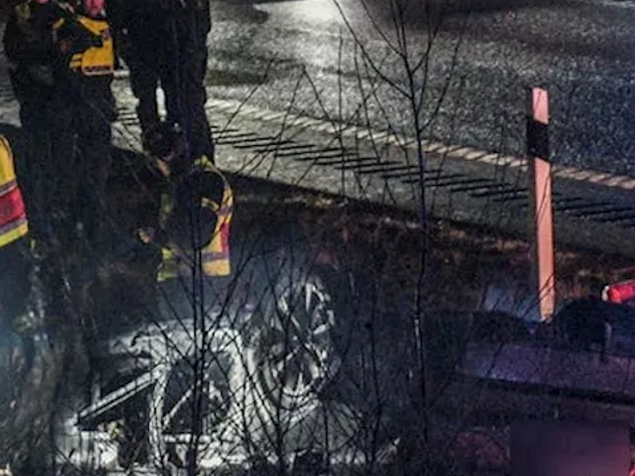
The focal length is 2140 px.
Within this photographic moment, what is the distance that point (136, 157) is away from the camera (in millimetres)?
9678

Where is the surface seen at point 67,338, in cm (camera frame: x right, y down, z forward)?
(-94, 38, 801)

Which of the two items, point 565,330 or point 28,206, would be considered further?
point 28,206

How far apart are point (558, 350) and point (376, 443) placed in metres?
1.45

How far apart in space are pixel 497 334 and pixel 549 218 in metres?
1.85

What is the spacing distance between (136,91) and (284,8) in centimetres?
671

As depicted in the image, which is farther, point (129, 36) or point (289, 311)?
point (129, 36)

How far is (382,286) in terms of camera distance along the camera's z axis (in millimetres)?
7351

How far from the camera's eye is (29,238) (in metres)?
9.29

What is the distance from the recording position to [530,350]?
689cm

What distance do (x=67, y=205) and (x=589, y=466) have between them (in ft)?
12.5

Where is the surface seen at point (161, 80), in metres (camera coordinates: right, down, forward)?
(-0.87, -0.89, 11.97)

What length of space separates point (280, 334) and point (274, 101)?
25.2 ft

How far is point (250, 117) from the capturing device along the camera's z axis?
571 inches

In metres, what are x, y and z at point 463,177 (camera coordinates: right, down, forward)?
(0.85, -0.35, 12.38)

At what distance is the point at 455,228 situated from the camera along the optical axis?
1106cm

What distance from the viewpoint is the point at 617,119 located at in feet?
44.9

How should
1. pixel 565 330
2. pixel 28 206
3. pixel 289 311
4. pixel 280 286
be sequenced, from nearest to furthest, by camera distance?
pixel 289 311
pixel 565 330
pixel 280 286
pixel 28 206

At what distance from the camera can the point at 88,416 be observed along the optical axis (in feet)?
24.3

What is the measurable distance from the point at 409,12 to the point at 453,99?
418cm

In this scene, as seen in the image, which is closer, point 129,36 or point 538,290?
point 538,290

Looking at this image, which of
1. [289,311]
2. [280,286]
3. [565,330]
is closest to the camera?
[289,311]

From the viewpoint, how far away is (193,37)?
11459 millimetres
